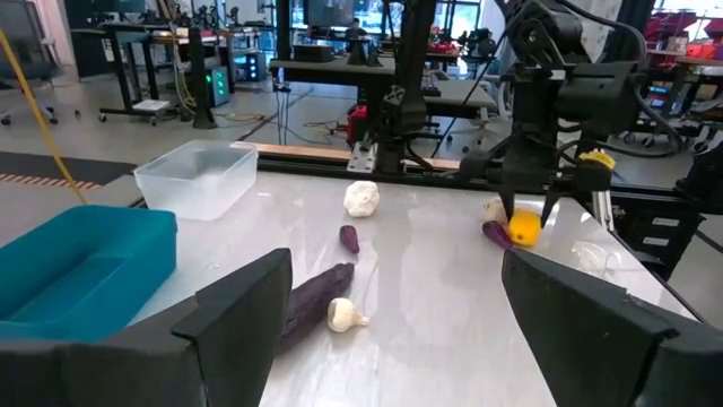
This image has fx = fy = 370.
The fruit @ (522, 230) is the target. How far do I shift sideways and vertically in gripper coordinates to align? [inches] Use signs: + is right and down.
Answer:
(8.1, 5.8)
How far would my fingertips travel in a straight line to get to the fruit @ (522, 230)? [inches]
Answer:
17.6
